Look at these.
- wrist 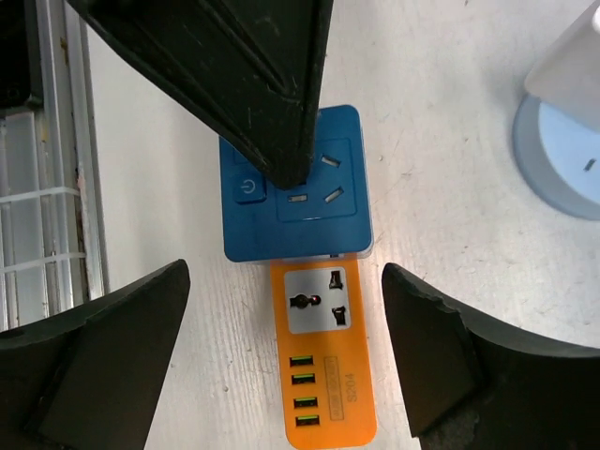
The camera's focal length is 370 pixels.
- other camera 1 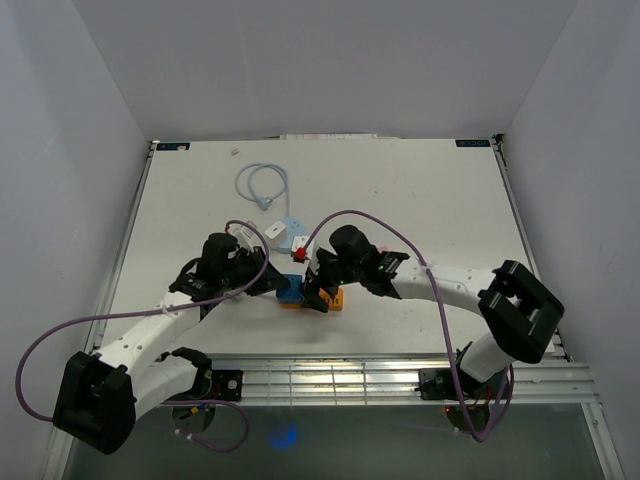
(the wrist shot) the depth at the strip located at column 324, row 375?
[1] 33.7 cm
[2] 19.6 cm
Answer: 2
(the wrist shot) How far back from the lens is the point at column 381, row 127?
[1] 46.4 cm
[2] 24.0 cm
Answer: 2
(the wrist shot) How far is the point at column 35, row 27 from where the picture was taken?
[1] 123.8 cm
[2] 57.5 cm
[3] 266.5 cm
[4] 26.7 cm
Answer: 4
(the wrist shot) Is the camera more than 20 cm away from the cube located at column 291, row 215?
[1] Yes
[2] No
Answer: 2
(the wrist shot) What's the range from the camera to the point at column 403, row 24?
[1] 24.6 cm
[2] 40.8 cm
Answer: 1
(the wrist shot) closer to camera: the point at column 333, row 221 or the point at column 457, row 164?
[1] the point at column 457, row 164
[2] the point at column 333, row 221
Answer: 2
